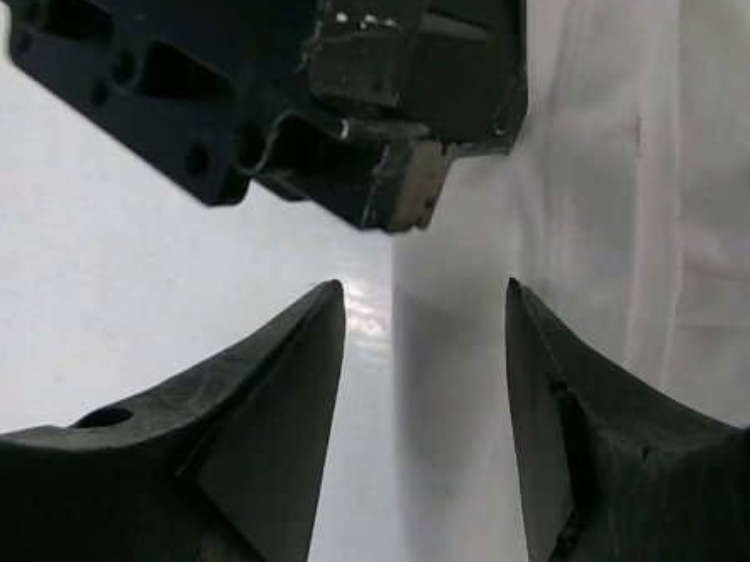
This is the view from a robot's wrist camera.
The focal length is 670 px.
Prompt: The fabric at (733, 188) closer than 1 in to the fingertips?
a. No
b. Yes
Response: a

